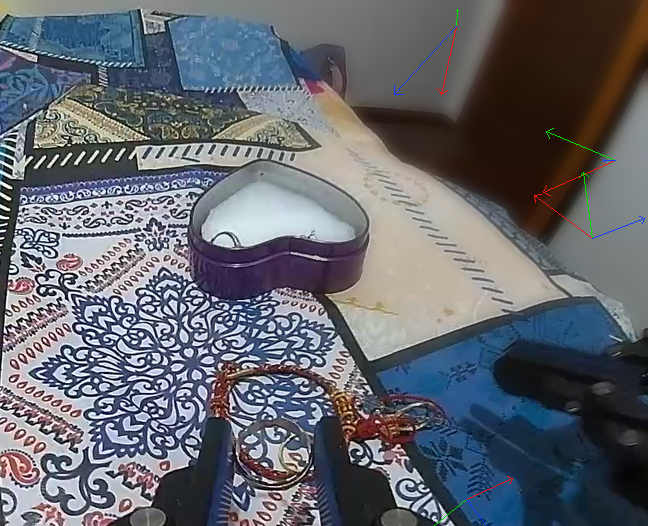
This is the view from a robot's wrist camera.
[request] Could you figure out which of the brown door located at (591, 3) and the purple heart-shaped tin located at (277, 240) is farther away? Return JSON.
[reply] {"value": "brown door"}
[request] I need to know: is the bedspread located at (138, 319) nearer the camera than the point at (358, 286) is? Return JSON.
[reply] {"value": true}
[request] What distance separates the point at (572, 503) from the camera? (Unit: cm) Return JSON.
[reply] {"value_cm": 17}
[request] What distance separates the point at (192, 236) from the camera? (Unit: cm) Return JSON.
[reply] {"value_cm": 23}
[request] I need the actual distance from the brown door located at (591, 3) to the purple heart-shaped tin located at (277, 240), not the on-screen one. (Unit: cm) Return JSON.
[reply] {"value_cm": 194}
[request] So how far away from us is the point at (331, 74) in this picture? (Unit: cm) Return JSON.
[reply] {"value_cm": 146}
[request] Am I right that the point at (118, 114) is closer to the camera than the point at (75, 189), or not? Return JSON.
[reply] {"value": false}
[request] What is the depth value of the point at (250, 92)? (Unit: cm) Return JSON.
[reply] {"value_cm": 68}
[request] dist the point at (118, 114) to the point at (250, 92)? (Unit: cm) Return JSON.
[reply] {"value_cm": 38}
